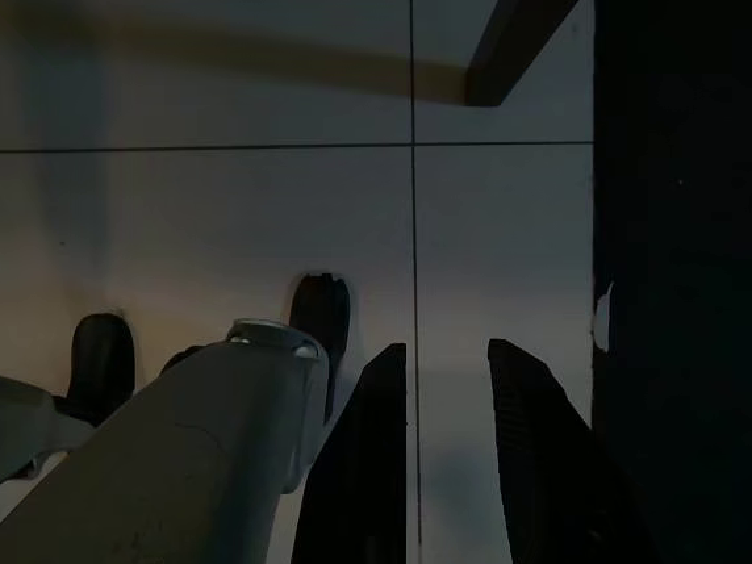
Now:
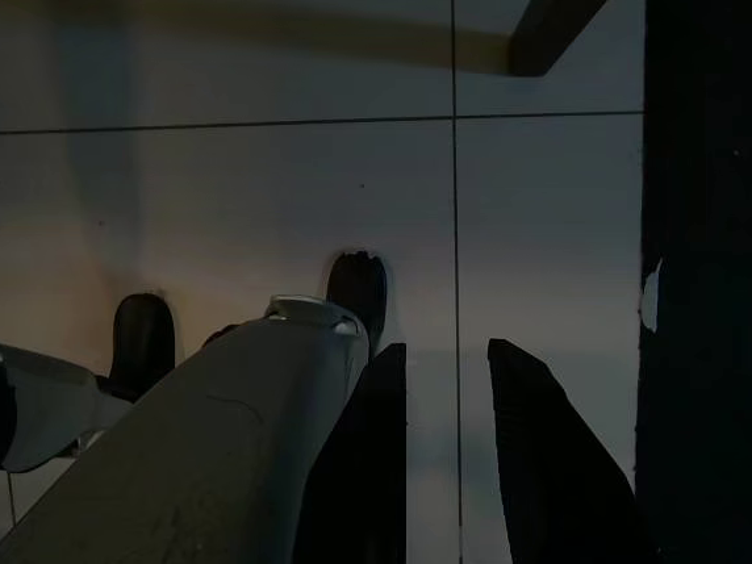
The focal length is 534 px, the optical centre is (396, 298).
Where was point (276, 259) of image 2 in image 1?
[239, 281]
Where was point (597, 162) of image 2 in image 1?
[550, 189]
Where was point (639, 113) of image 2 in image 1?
[589, 143]
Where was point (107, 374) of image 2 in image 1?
[64, 394]
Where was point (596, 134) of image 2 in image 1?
[548, 163]
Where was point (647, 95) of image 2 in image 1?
[596, 126]
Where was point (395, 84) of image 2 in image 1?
[356, 113]
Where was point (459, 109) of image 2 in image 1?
[418, 137]
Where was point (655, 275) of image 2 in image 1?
[606, 297]
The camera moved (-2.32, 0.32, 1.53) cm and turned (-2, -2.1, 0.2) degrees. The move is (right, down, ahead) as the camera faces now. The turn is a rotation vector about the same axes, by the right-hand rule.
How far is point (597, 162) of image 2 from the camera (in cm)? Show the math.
In image 1: (550, 189)
Lens distortion: small
Corrected for the turn = (550, 189) rotated by (2, 2.1, -0.2) degrees = (572, 167)
Shift in x = 572 - 597 = -25 px
Pixels from centre = 572 - 396 = 176 px
Depth = (focal length * move right - pixels from centre * move ahead) / shift = (534 * (-2.32) - 176 * 1.53) / (-25) = (-1238.88 - 269.28) / (-25) = -1508.16 / (-25) = 60.3 cm
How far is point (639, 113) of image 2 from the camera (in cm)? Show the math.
In image 1: (589, 143)
Lens distortion: small
Corrected for the turn = (589, 143) rotated by (2, 2.1, -0.2) degrees = (613, 119)
Shift in x = 613 - 639 = -26 px
Pixels from centre = 613 - 396 = 217 px
Depth = (focal length * move right - pixels from centre * move ahead) / shift = (534 * (-2.32) - 217 * 1.53) / (-26) = (-1238.88 - 332.01) / (-26) = -1570.89 / (-26) = 60.4 cm
